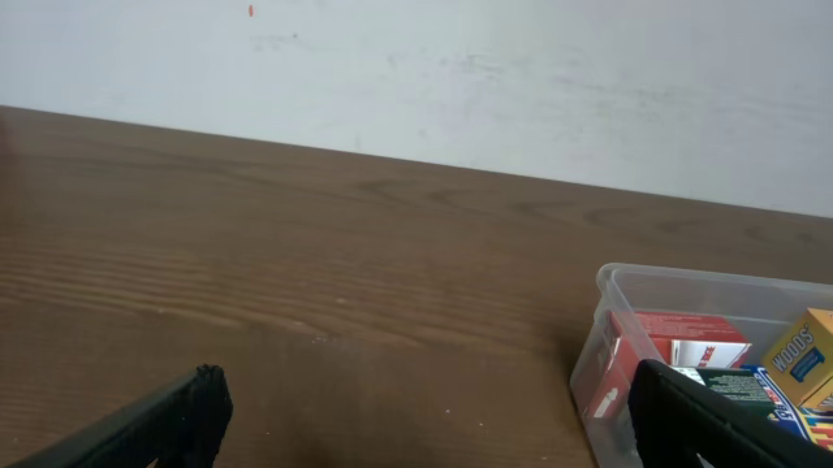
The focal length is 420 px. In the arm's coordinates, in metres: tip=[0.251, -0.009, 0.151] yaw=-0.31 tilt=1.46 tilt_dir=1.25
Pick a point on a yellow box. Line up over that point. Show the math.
Yellow box: at (799, 356)
Going straight down, the gripper lands: below the picture
Offset right in the picture ≈ 0.277 m
Offset up in the picture ≈ 0.136 m
Picture right, in the arm's axes = (cos(yaw), sin(yaw)) = (cos(-0.31), sin(-0.31)) = (0.952, -0.305)
Picture up, in the arm's axes = (-sin(yaw), cos(yaw)) = (0.305, 0.952)
Move = offset right × picture right + offset up × picture up = 0.277 × (0.952, -0.305) + 0.136 × (0.305, 0.952) = (0.305, 0.045) m
New position = tip + move = (0.251, -0.009) + (0.305, 0.045) = (0.556, 0.036) m
Length of the move = √(0.305² + 0.045²) = 0.308 m
Already lined up (within 0.02 m)? 0.308 ≥ 0.02, so no
